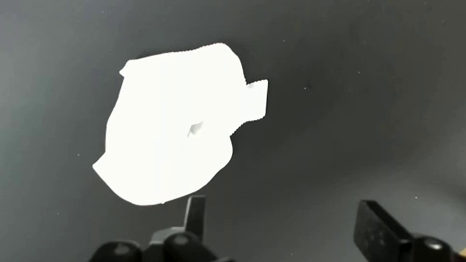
1. how wide would u say the cloth is
Answer in m.
0.133
2. Estimate the physical length of the cloth from the picture. Answer in m.
0.188
3. Say the depth of the cloth. Answer in m.
0.353
